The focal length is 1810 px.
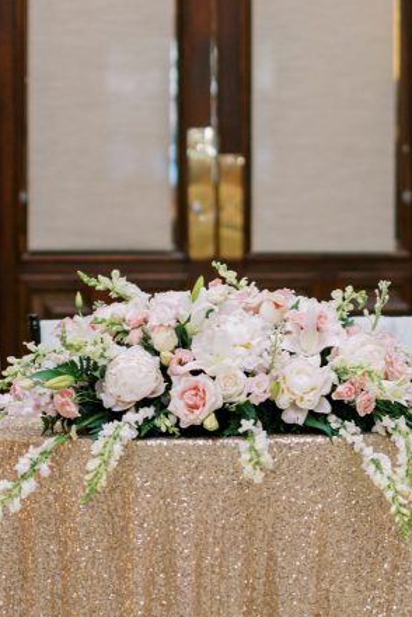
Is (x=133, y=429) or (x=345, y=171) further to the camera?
(x=345, y=171)

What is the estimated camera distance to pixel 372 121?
763 cm

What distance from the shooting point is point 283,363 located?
352 cm

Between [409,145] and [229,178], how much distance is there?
78 centimetres

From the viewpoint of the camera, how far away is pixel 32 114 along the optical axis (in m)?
7.59

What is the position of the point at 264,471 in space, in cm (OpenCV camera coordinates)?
(11, 31, 347)

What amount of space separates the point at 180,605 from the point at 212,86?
433 centimetres

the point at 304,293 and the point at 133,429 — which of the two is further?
the point at 304,293

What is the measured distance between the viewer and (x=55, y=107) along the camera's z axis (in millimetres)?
7599

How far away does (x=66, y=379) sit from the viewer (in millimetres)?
3546

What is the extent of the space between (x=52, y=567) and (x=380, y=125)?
4.35 metres

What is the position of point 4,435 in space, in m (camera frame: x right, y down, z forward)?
(-0.41, 0.26, 3.69)

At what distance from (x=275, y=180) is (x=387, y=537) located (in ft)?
13.7

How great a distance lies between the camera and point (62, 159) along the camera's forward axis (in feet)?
25.0

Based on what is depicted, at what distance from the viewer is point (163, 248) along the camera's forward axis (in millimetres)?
7618

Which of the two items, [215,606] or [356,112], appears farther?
[356,112]

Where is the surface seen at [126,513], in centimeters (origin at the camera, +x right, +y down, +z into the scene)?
(-15, 40, 352)

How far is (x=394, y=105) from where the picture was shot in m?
7.62

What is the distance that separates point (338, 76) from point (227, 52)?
0.48m

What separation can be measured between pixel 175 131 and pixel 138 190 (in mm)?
295

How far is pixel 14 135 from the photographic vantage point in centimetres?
757
